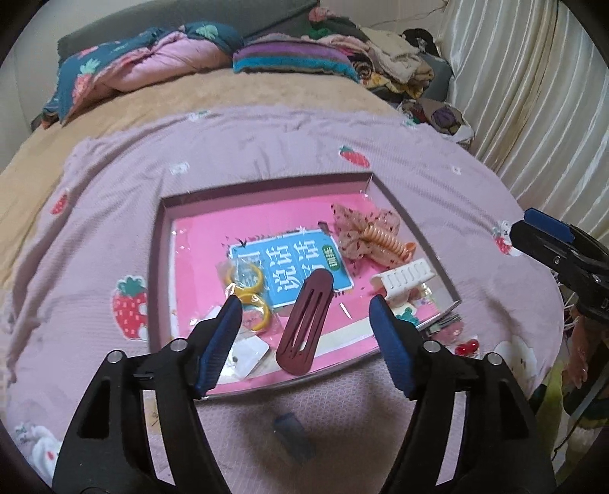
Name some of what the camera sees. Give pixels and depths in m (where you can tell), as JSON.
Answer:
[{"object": "white comb clip", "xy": [404, 280], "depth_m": 0.217}, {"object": "dark red hair clip", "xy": [305, 320], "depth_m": 0.208}, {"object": "small white card", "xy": [247, 355], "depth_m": 0.181}, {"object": "yellow rings", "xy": [249, 289]}, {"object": "tray", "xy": [266, 190], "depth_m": 0.297}, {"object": "spotted bow", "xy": [361, 231], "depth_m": 0.256}]

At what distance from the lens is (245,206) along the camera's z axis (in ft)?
0.981

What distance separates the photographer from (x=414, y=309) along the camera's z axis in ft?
0.782

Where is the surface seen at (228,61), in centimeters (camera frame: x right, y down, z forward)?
(-36.9, -89.4, 85.4)

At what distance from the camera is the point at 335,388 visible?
17.9cm

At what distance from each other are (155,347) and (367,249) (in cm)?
23.1

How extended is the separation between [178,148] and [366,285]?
15.17 inches

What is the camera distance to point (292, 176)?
0.298 m

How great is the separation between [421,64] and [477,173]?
1426mm

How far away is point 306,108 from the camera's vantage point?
571 millimetres

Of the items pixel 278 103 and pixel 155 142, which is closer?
pixel 155 142

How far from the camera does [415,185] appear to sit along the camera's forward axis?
38.1 centimetres

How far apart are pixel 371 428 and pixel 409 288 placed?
0.143 metres

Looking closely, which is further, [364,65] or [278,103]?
[364,65]

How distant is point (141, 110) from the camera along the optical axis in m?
0.522

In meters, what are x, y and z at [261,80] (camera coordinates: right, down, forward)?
(-0.163, -0.624, 0.737)

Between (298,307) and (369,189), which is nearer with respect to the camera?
(298,307)

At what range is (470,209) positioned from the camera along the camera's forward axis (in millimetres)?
370
